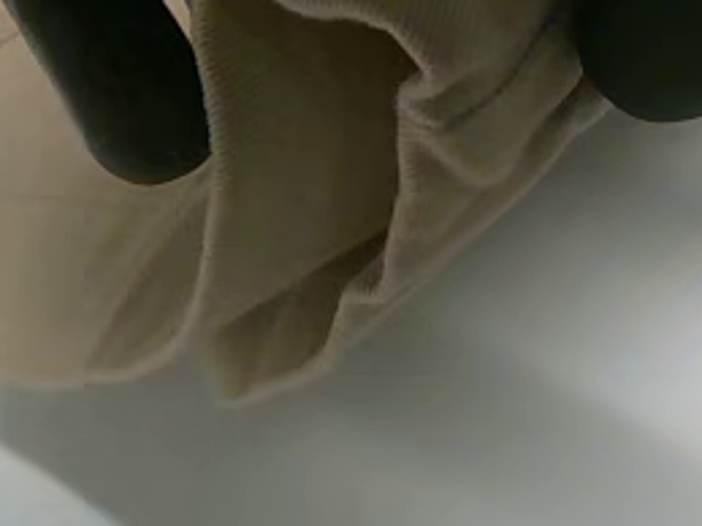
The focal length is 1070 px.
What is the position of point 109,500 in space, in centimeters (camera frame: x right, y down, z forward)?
(-5.5, 5.4, 25.4)

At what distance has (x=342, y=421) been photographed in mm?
249

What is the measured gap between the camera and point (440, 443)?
0.240 m

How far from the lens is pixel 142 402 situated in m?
0.265

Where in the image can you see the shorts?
(353, 126)

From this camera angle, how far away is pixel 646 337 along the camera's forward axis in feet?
0.785

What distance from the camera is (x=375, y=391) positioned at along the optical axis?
0.250 meters

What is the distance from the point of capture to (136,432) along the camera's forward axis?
0.261m

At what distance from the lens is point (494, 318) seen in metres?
0.251

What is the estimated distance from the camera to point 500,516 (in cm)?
23.0
